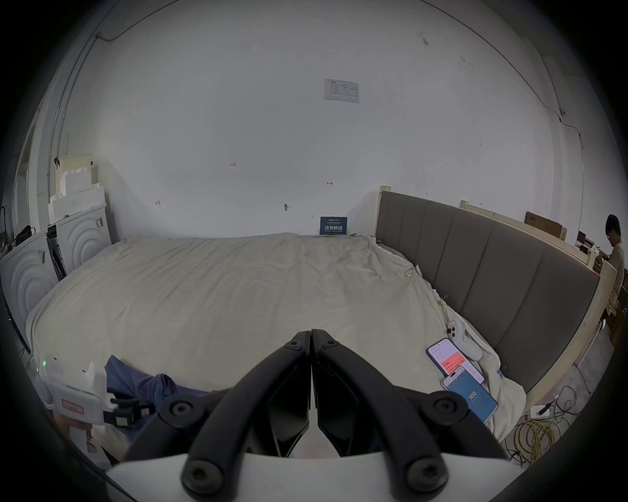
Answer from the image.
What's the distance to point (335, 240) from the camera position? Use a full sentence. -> Point (335, 240) appears at a camera distance of 108.0 centimetres.
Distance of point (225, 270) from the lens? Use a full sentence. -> Along the camera's viewing axis, point (225, 270) is 68.9 centimetres out.
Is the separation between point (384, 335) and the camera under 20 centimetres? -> No
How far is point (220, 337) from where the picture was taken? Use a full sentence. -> From the lens, point (220, 337) is about 39.0 centimetres away.
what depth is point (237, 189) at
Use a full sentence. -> The distance between the camera and point (237, 189) comes out to 107.6 centimetres.
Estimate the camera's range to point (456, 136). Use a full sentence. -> The estimated depth of point (456, 136) from the camera is 100.1 centimetres.
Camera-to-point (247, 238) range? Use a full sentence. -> Point (247, 238) has a depth from the camera of 107.7 centimetres.
